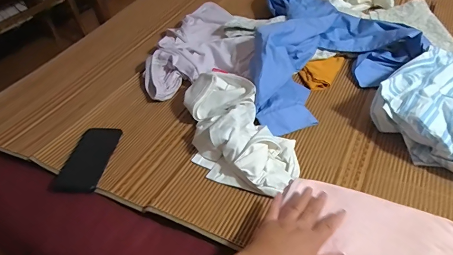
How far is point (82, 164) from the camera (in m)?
0.637
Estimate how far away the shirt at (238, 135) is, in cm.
62.6
